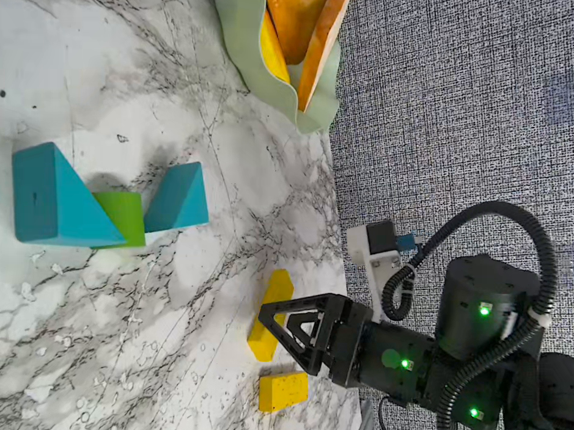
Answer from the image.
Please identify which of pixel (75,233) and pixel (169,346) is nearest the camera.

pixel (75,233)

